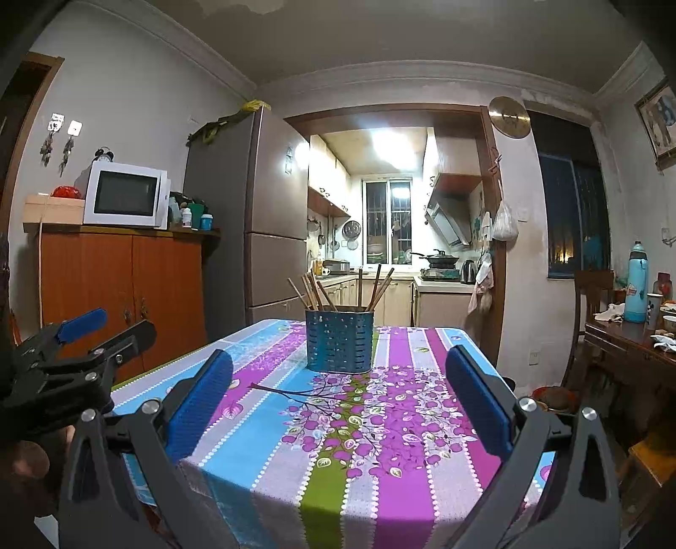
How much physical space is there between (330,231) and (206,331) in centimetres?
289.1

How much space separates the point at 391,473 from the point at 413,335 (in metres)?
0.612

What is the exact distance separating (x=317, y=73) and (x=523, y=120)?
5.457 ft

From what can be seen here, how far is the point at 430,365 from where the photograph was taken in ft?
1.869

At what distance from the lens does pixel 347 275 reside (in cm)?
334.0

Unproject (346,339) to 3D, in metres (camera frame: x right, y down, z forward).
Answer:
(0.016, 0.125, 0.536)

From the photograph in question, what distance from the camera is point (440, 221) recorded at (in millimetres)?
2763

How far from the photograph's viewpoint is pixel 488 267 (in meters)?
1.533

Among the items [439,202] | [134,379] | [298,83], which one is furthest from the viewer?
[439,202]

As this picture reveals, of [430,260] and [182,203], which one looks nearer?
[182,203]

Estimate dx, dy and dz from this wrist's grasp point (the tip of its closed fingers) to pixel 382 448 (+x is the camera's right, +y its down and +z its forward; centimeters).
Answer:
(5.8, 19.1, 16.4)

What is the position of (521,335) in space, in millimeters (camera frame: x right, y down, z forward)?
(1239, 384, 1420)

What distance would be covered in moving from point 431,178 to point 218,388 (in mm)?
2437

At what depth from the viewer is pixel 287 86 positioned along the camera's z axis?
1.713 metres

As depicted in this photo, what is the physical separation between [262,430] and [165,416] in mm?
324

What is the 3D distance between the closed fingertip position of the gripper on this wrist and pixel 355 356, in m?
0.430

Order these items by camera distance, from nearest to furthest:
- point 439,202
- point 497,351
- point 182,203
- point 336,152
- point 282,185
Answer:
point 182,203, point 282,185, point 497,351, point 439,202, point 336,152

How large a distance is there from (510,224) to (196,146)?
2045mm

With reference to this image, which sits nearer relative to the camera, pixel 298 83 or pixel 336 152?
pixel 298 83

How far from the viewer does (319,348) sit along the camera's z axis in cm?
55.1

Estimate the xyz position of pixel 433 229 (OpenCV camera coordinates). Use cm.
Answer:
(137.2, -72.4, 356.9)

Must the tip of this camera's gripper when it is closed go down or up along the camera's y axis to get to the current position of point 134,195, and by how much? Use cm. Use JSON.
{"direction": "up", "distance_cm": 35.9}

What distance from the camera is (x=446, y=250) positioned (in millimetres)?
3420

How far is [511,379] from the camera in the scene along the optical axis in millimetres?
1444

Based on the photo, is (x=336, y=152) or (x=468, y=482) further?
(x=336, y=152)

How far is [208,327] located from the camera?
1.268 metres

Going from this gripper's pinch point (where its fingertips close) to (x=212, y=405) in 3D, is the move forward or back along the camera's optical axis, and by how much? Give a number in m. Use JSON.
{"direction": "back", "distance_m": 0.042}
